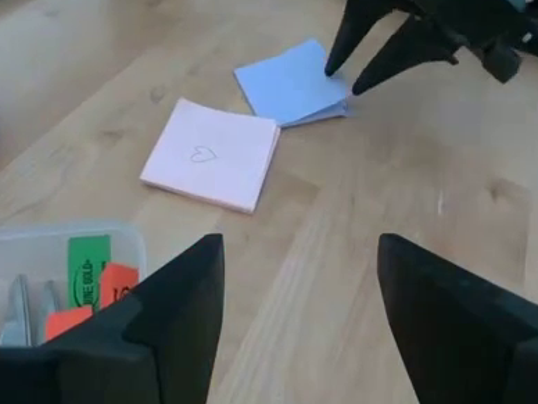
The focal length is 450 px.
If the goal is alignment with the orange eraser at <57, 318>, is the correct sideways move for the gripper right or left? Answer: Left
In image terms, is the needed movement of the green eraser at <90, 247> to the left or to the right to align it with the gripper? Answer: Right
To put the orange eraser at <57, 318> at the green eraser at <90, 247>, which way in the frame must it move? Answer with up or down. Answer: Up
